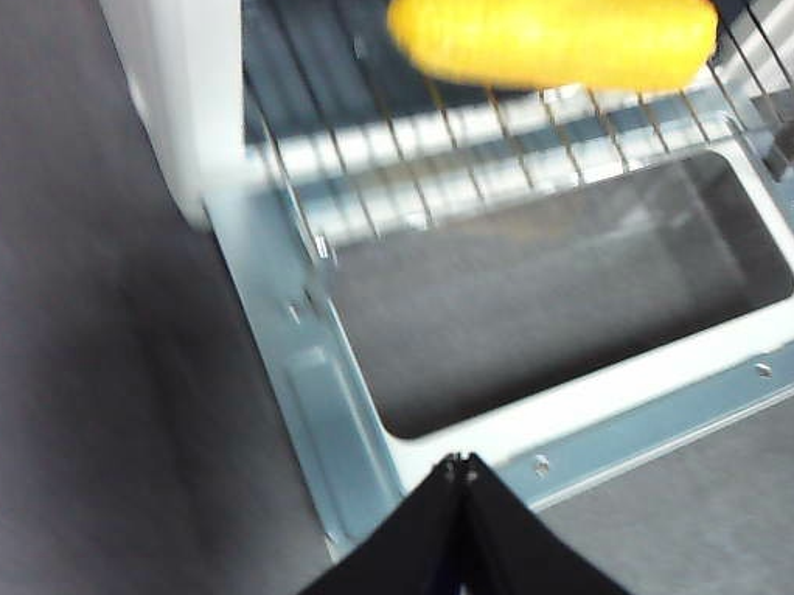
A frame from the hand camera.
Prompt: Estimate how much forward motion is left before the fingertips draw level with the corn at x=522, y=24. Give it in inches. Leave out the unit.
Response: 7

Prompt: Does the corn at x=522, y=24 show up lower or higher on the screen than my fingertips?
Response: higher

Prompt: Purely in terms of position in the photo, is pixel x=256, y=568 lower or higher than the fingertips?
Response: lower

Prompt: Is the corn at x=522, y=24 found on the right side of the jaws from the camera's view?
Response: yes

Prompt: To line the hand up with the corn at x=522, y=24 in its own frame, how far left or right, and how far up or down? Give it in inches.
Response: right: 1, then up: 3

